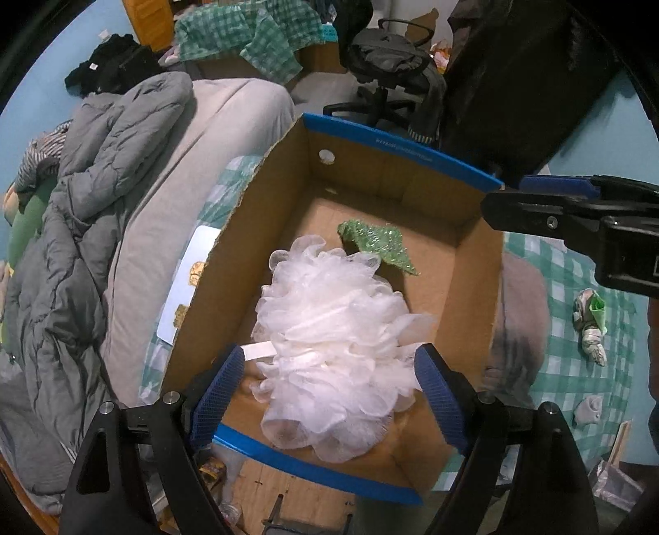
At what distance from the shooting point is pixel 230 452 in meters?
0.79

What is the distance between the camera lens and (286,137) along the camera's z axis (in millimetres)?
215

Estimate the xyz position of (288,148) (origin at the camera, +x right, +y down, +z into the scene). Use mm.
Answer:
(-40, -130, 230)

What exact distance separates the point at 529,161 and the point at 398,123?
0.72m

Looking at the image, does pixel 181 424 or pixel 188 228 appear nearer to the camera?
pixel 181 424

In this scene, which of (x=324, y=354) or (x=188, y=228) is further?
(x=188, y=228)

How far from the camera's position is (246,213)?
0.677ft

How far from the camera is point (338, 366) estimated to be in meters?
0.15

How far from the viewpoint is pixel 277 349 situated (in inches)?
6.34

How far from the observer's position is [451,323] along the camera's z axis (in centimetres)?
24.0

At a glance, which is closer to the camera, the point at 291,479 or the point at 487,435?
the point at 487,435

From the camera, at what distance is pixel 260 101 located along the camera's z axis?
2.408 ft

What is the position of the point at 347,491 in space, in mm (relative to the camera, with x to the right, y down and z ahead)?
(14, 150, 129)

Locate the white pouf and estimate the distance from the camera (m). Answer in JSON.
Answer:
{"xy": [329, 329], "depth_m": 0.161}

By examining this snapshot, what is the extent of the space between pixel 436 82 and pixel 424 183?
3.097ft

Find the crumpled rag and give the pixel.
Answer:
(591, 325)

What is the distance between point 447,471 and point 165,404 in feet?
1.05

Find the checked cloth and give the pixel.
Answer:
(564, 370)

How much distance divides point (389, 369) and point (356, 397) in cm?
3.1

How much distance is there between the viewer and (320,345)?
0.509ft
